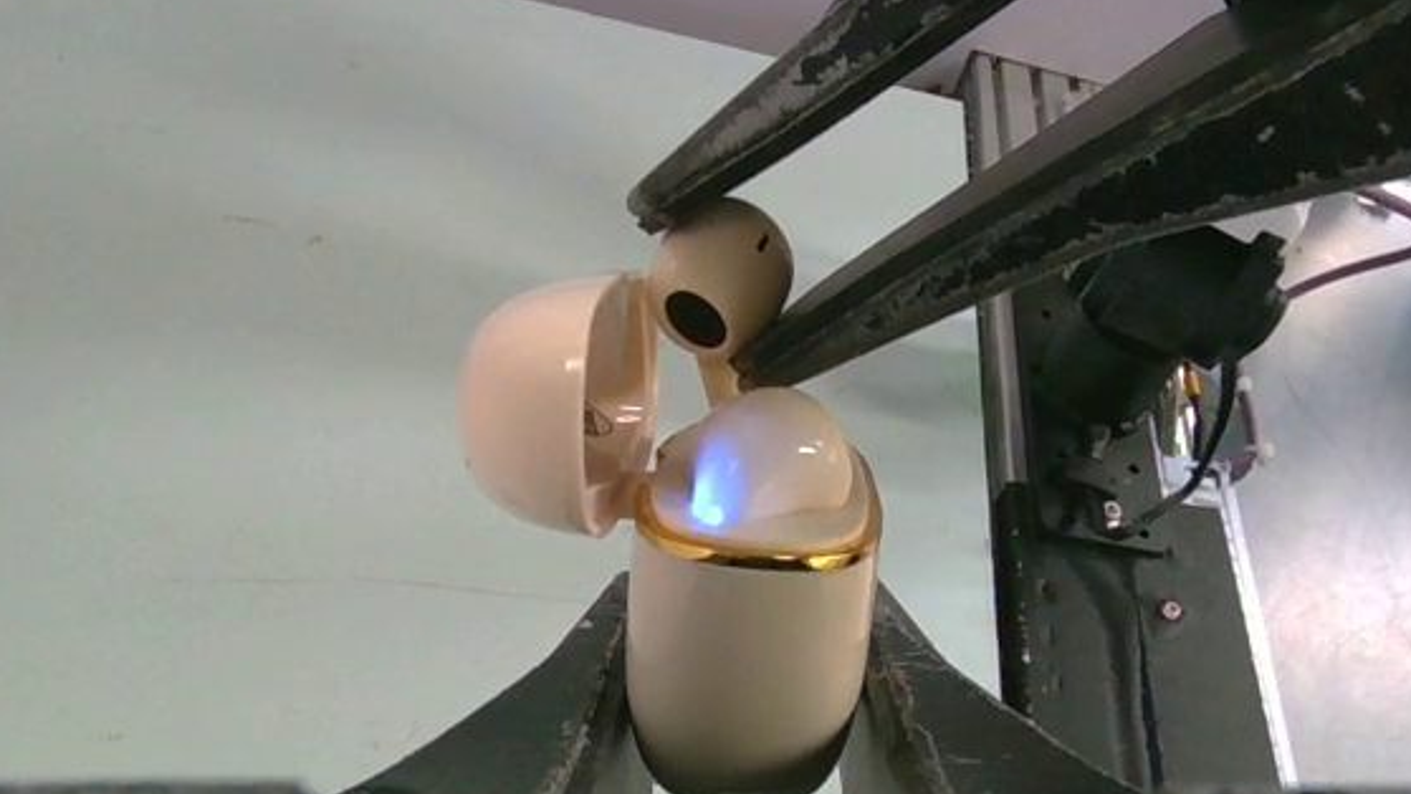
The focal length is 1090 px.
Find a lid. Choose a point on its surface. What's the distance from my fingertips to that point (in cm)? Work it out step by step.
Where the fingertips would meet: at (754, 598), depth ≈ 14.9 cm
Lid: at (560, 350), depth ≈ 9.0 cm
Forward = object depth - fingertip depth = 9.0 - 14.9 = -5.9 cm
Right of the fingertips ≈ -1.5 cm
Down from the fingertips ≈ -2.8 cm
Straight-line distance = √(forward² + right² + down²) = √((-5.9)² + (-1.5)² + (-2.8)²) = 6.7 cm
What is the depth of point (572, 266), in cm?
57.9
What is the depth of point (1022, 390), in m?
0.58
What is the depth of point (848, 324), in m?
0.11
